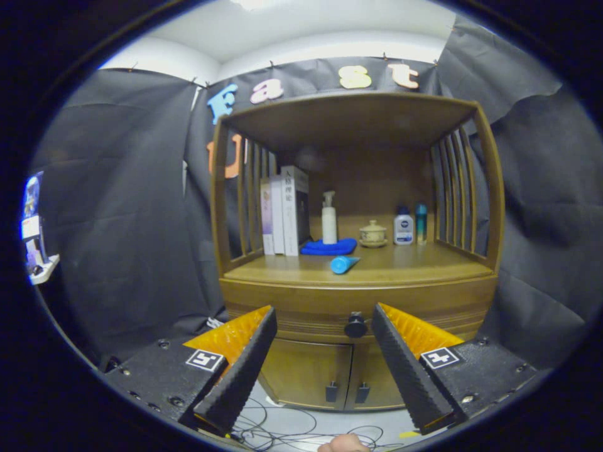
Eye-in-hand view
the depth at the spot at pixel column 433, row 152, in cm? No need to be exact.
51 cm
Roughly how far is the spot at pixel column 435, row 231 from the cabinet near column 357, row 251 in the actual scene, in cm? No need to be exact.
29 cm
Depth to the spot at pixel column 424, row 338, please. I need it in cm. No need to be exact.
8 cm
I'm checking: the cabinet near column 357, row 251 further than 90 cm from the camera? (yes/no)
no
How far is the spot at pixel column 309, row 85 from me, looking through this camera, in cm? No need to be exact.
88 cm
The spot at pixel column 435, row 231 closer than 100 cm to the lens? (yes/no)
yes
